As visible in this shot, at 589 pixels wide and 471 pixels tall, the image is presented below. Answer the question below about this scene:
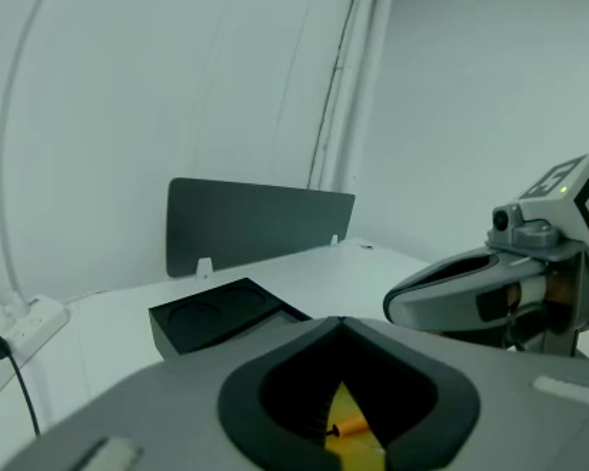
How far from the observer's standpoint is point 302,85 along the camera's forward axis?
702mm

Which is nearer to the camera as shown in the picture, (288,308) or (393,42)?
(288,308)

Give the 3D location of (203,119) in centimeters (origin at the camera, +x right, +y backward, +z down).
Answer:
(-25.2, -52.2, -29.8)

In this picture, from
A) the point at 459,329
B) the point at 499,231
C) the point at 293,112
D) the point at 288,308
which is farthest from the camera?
the point at 293,112

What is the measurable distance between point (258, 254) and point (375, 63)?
1075 millimetres

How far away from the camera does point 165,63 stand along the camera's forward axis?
1.293 feet

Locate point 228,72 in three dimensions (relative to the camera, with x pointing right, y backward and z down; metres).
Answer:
(-0.205, -0.508, -0.444)

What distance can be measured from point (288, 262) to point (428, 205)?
0.725 m

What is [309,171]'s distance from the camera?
0.893m

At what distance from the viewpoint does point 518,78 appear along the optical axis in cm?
50.3

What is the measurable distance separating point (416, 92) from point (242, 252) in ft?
3.613

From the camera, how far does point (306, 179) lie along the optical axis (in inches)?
35.33

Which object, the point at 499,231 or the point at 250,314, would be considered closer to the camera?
the point at 499,231

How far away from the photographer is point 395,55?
2.816 ft

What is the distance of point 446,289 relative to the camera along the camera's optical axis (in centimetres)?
10.7

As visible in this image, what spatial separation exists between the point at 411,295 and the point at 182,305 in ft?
1.124

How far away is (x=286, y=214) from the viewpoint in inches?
27.71

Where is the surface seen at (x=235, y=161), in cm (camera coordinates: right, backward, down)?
(-18.6, -63.8, -22.2)

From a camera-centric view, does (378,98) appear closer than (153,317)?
No

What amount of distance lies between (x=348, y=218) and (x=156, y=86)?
34.69 inches

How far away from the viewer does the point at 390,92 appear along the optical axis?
91.7 cm

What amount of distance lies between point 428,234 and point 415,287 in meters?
0.980

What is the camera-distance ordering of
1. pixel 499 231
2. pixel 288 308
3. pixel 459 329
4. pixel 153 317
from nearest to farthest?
pixel 459 329 < pixel 499 231 < pixel 153 317 < pixel 288 308
